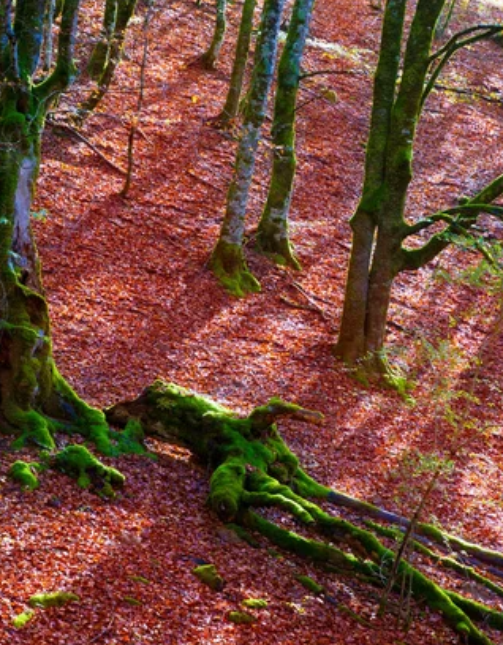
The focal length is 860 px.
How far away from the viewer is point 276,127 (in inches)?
546

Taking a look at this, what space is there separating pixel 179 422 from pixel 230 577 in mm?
1964

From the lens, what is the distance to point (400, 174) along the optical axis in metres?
11.5

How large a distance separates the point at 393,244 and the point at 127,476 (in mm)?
5541

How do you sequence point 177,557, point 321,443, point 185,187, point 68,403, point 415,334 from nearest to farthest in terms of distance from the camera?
point 177,557 < point 68,403 < point 321,443 < point 415,334 < point 185,187

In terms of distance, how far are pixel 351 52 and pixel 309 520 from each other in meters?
10.2

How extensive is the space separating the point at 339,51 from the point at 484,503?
26.9ft

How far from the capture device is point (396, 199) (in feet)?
38.0

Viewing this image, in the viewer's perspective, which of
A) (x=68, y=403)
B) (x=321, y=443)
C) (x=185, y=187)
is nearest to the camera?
(x=68, y=403)

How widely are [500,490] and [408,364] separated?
9.15 feet

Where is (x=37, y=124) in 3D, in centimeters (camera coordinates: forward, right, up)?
(757, -192, 178)

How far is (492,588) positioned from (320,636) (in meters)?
2.21

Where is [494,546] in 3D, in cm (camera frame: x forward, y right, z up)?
(923, 255, -234)

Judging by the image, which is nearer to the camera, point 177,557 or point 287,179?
point 177,557

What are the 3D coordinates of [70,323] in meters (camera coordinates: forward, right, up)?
(10.68, -2.26, -0.01)

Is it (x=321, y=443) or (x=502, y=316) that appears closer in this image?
(x=502, y=316)

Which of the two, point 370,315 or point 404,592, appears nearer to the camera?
point 404,592

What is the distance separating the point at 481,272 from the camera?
335 inches

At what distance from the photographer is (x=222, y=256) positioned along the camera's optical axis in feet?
43.5

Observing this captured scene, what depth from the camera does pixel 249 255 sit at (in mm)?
14211

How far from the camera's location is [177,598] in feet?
20.8

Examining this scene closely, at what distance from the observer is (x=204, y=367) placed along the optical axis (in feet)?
35.6

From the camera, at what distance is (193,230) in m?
14.3
